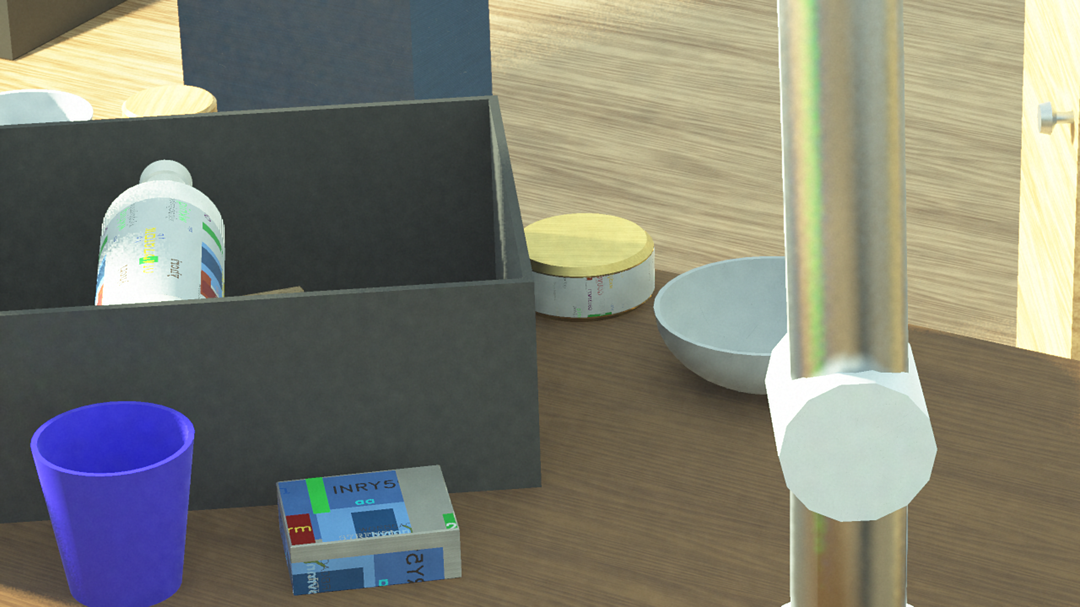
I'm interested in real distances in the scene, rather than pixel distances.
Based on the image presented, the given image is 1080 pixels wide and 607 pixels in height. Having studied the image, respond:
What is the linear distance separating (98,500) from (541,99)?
2.518 m

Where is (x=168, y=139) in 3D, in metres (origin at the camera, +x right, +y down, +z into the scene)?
(-0.214, -0.095, 2.109)

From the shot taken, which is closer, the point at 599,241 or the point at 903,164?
the point at 903,164

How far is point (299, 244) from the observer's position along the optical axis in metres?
2.144

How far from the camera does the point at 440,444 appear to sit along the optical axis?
1.921 metres

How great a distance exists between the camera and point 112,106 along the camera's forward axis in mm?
4300

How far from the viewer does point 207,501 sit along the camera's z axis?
6.310 feet

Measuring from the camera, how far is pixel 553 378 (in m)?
2.054

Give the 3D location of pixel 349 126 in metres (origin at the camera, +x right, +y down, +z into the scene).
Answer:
(-0.110, -0.102, 2.115)

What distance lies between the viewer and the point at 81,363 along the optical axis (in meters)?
1.883

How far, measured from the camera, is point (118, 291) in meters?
1.924

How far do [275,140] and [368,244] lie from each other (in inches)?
3.37

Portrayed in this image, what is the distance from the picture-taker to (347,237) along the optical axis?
2.144m

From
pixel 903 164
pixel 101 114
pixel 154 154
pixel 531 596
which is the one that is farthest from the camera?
pixel 101 114

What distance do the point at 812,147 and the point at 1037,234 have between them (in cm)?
169.7

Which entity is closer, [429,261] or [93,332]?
[93,332]

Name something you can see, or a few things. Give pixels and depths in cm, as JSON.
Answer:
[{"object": "box", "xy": [368, 529], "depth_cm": 184.0}]

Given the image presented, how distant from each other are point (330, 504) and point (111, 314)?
0.149 meters
